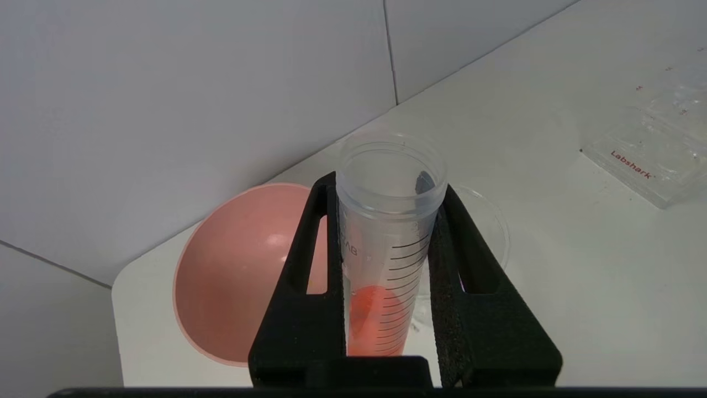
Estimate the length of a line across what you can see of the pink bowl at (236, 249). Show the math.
Real span ≈ 14.0 cm
Opposite edges: (198, 350), (259, 186)
Span in the image = sqrt((259 - 198)^2 + (350 - 186)^2) = 175 px
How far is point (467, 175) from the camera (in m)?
0.37
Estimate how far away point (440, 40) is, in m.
0.40
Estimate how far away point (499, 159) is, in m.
0.37
